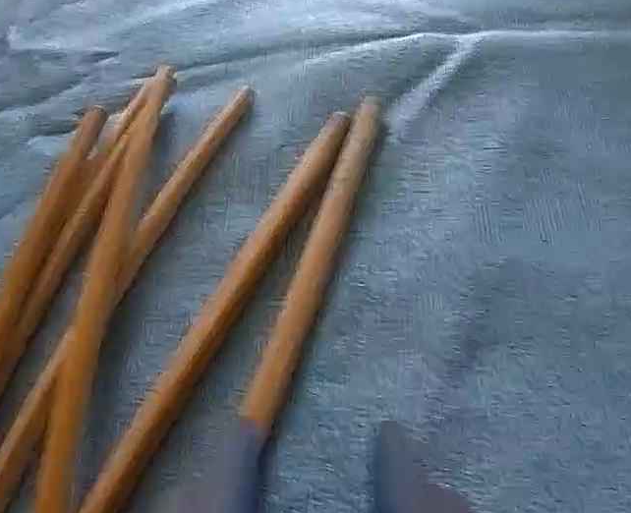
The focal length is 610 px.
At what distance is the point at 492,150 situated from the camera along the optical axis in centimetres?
16.7

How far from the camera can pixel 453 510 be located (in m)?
0.085

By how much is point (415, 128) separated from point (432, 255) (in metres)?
0.043

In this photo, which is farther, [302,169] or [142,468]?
[302,169]

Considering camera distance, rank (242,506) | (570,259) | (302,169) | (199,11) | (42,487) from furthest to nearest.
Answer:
(199,11) → (302,169) → (570,259) → (42,487) → (242,506)

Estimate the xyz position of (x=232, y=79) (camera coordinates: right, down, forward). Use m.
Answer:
(-0.028, -0.060, 0.197)

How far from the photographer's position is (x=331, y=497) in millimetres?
126

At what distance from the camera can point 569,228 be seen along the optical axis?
0.150 m

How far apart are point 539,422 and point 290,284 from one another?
0.227 feet

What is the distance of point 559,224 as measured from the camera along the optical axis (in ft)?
0.497

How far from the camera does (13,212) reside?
18.4 centimetres

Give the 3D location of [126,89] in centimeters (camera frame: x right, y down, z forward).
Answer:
(-6.8, -6.0, 20.4)

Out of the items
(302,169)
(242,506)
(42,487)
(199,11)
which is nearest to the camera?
(242,506)

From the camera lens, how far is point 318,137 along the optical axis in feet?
0.574

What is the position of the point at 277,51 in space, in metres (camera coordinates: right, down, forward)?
(-0.013, -0.071, 0.200)

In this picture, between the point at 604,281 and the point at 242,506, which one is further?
the point at 604,281

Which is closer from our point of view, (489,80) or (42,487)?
(42,487)

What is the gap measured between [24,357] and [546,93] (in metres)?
0.175

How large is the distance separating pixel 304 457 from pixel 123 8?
19.9cm

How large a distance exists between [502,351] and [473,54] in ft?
0.336

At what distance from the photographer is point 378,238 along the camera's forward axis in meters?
0.157

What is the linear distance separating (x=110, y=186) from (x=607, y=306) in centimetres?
14.4

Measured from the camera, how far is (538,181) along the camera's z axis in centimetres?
15.9
